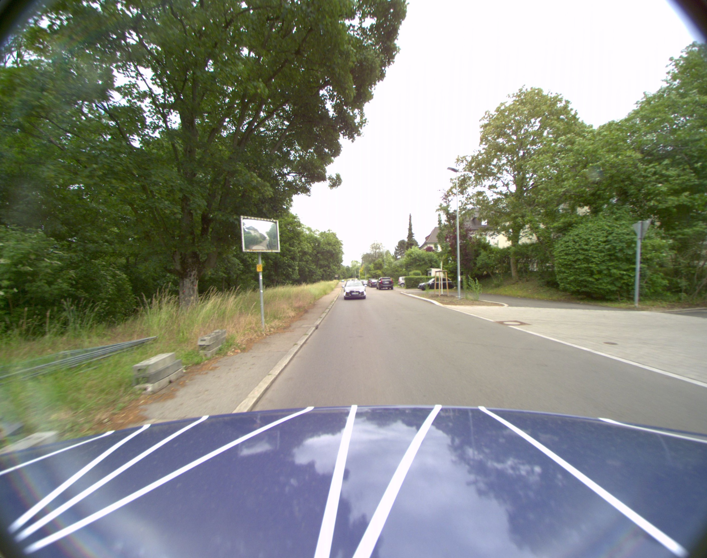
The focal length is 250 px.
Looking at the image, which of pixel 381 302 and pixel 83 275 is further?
pixel 381 302

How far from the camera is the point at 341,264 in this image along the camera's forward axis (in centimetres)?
4985

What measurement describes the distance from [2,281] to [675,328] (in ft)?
60.2

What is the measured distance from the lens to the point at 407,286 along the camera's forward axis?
3350 centimetres

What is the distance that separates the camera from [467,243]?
21615 mm

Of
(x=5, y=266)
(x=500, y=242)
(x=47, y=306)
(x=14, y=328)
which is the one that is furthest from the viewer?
(x=500, y=242)

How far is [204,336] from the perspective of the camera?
565cm

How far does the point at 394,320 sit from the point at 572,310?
280 inches

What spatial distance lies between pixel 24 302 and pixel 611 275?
21465mm

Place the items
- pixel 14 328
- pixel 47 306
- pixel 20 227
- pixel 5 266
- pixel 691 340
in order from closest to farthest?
pixel 691 340 → pixel 5 266 → pixel 14 328 → pixel 47 306 → pixel 20 227

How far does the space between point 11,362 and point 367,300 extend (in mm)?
15600

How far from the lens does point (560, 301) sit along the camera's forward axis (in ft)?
40.4

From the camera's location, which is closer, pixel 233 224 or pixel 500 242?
pixel 233 224

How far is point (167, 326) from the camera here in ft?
21.8

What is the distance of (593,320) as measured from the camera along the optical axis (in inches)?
316

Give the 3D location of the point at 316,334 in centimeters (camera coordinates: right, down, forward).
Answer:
(-121, 164, 778)

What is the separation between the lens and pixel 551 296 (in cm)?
1378

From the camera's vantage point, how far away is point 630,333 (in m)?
6.39

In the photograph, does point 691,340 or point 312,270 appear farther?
point 312,270

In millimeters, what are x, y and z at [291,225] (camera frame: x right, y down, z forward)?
(-7343, -6534, 28650)

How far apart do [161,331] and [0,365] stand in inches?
99.1

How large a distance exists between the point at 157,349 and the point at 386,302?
1323 centimetres

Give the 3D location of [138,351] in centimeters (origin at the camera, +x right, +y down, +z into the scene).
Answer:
(-466, 151, 534)
